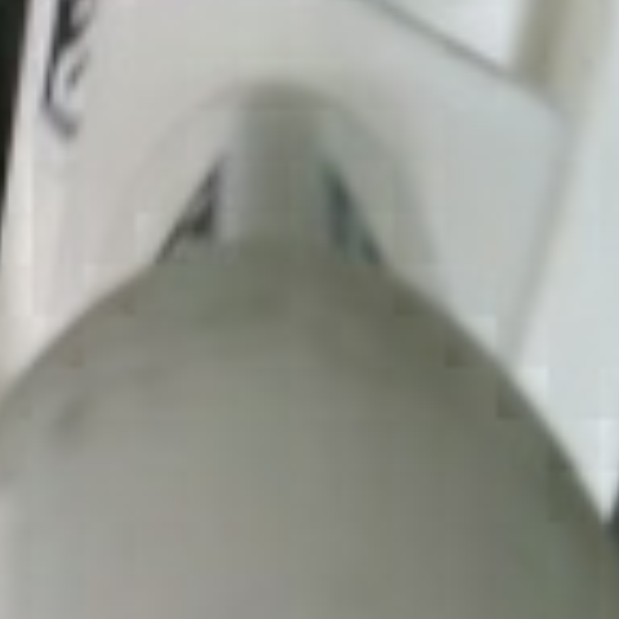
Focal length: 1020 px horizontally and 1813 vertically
How far back from the lens is the spot at <615, 519>? Use a full sentence.
The distance between the lens and the spot at <615, 519> is 8.4 inches.
Which is more close to camera, the spot at <9, 106> or the spot at <274, 67>? Use a full sentence.
Of the two, the spot at <9, 106> and the spot at <274, 67>, the one nearest the camera is the spot at <274, 67>.
i need the depth for the spot at <525, 351>
Use a full sentence.
The camera is separated from the spot at <525, 351> by 6.6 inches.
Give the depth of the spot at <602, 461> relative to the camera. Use a full sentence.
From the lens, the spot at <602, 461> is about 6.8 inches away.
What is the distance between the spot at <274, 67> and the spot at <525, 351>, measured point to point? Use a full sentence.
Going straight from the spot at <274, 67> to the spot at <525, 351> covers 1.9 inches.
